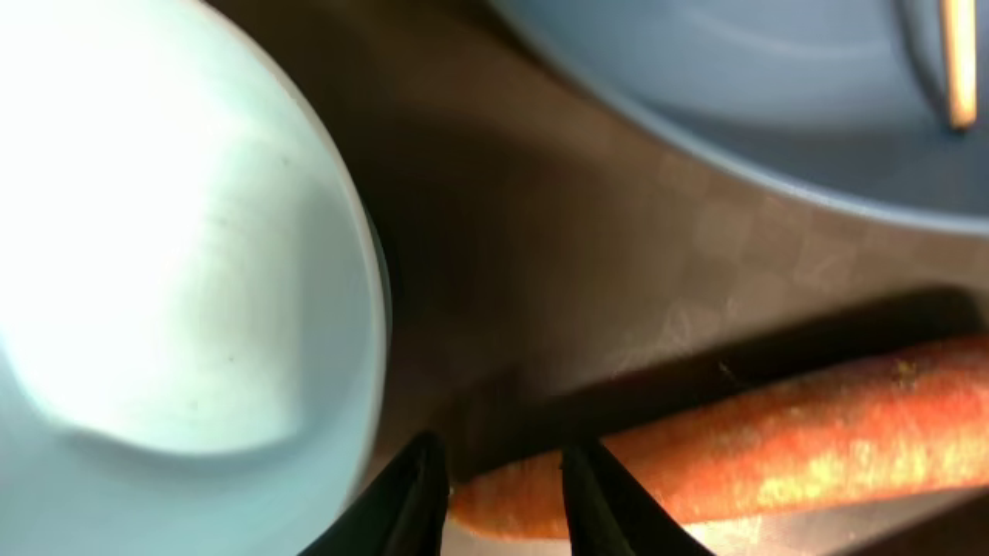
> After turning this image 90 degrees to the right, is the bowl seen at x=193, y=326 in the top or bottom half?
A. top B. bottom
A
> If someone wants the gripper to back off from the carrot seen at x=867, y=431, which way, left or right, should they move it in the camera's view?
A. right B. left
B
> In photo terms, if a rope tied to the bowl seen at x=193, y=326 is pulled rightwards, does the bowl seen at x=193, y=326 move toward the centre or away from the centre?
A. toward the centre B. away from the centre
A
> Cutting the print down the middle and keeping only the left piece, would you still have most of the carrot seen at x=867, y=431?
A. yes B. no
B
